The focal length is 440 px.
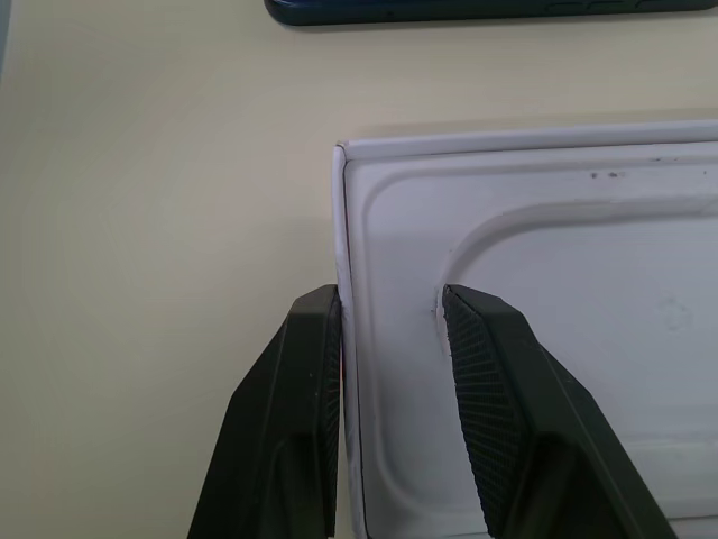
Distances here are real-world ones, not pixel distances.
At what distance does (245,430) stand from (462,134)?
3.33 inches

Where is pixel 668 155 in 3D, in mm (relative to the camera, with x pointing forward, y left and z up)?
(112, -80, 29)

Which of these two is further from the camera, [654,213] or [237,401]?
[654,213]

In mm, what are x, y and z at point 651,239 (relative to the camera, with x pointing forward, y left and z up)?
(112, -76, 7)

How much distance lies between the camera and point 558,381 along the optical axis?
0.064m

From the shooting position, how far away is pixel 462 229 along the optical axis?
10.7cm

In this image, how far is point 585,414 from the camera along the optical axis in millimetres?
60

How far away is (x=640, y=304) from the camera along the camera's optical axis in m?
0.108

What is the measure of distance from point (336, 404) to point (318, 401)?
0.034 ft

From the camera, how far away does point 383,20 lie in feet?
0.472

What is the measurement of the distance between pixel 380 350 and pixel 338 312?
0.055 ft

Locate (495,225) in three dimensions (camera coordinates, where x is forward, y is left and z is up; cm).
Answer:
(10.9, -3.5, 1.1)

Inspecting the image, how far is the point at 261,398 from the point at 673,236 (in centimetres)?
10.9

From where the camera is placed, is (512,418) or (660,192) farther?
(660,192)

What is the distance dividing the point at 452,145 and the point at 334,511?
0.084 m

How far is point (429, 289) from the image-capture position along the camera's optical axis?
0.102 m

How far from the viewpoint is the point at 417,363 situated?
0.098 meters

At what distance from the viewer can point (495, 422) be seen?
6.7cm

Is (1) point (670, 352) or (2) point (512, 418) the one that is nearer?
(2) point (512, 418)

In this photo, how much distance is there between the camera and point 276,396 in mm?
64

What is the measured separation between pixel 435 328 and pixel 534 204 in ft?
0.134
